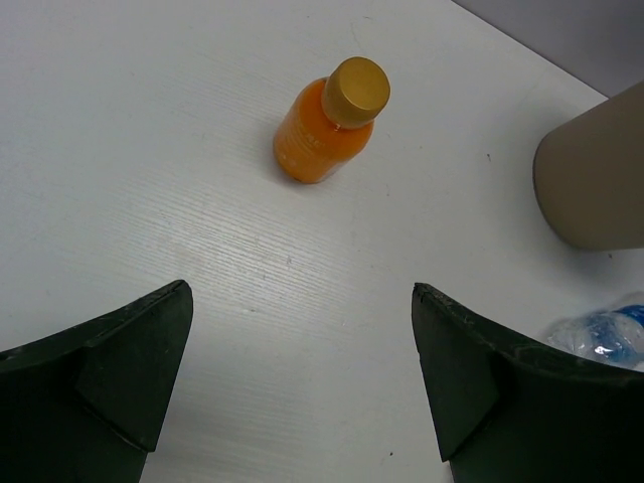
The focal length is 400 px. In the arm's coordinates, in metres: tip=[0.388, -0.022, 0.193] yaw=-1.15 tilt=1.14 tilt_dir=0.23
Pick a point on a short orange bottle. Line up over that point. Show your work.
Short orange bottle: at (325, 130)
Spot straight below the gripper: (225, 312)
Gap right in the image ≈ 0.050 m
Gap up in the image ≈ 0.122 m
Image right, in the arm's axes = (cos(yaw), sin(yaw)) = (cos(-1.15), sin(-1.15)) = (0.408, -0.913)
Image up, in the arm's axes = (-sin(yaw), cos(yaw)) = (0.913, 0.408)
Move = gap right · image right + gap up · image up = 0.050 · (0.408, -0.913) + 0.122 · (0.913, 0.408) = (0.132, 0.004) m
Goal = tip + move = (0.388, -0.022) + (0.132, 0.004) = (0.520, -0.018) m
Length of the move = √(0.132² + 0.004²) = 0.132 m
Lined up before moving (within 0.02 m)? 0.132 ≥ 0.02, so no
